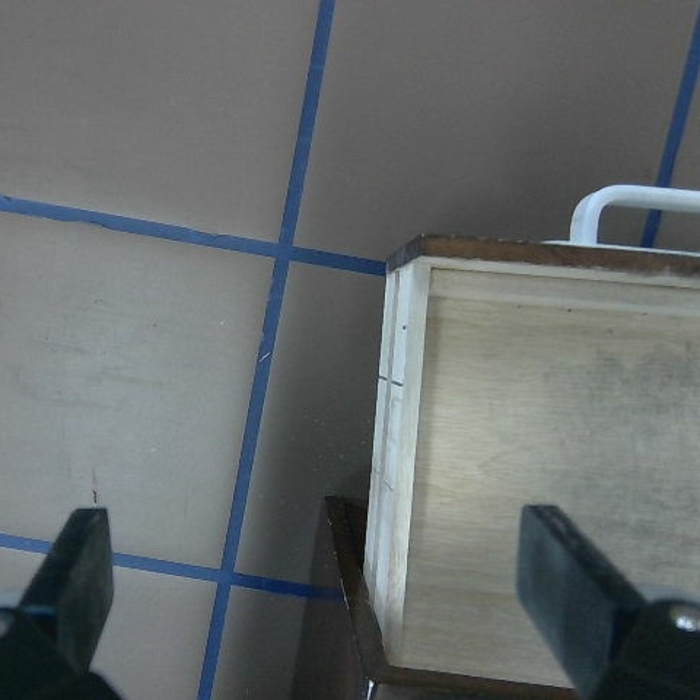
Q: Give the end-effector-frame move to the white bar handle at pixel (627, 196), all three parts. Use centimeters.
A: right 17.5 centimetres / up 7.5 centimetres / forward 22.6 centimetres
